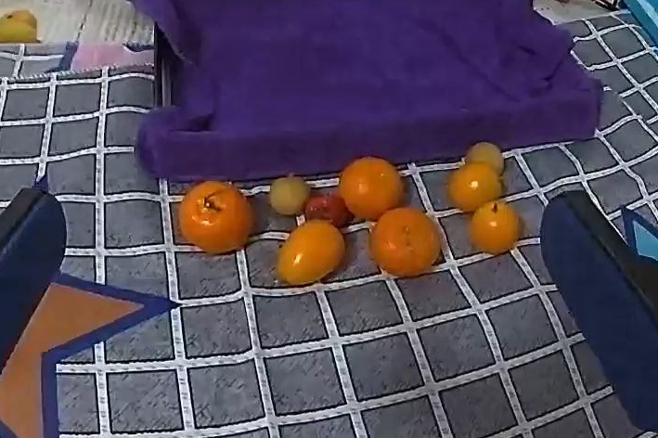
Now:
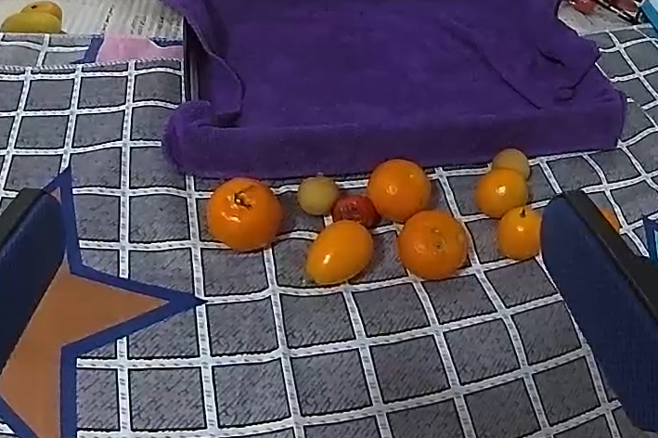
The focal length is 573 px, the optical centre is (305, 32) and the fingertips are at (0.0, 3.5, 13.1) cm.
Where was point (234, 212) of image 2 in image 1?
[205, 215]
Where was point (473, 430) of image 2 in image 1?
[449, 426]
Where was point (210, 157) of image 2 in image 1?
[183, 160]
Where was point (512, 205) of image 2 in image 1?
[485, 199]
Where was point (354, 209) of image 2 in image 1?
[325, 208]
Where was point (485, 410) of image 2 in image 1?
[461, 406]
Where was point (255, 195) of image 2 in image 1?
[225, 198]
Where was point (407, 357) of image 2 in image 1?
[381, 355]
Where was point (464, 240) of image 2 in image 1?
[436, 236]
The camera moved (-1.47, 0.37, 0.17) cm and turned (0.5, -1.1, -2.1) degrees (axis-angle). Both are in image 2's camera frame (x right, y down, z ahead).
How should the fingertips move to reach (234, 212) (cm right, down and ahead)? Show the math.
In image 1: (205, 215)
Lens distortion: too large to triangulate
Estimated depth ≈ 30.4 cm
Right of the camera ≈ -3.9 cm
Down from the camera ≈ 9.9 cm
From the fingertips = (right, down, depth) − fingertips = (-3.9, 9.9, 30.4) − (0.0, 3.5, 13.1) = (-3.9, 6.4, 17.3) cm
Between the fingers? no
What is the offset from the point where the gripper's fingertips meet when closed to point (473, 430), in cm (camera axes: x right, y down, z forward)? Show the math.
In image 1: (449, 426)
Lens distortion: too large to triangulate
Estimated depth ≈ 23.0 cm
Right of the camera ≈ 8.5 cm
Down from the camera ≈ 20.2 cm
From the fingertips = (right, down, depth) − fingertips = (8.5, 20.2, 23.0) − (0.0, 3.5, 13.1) = (8.5, 16.7, 9.9) cm
Between the fingers? no
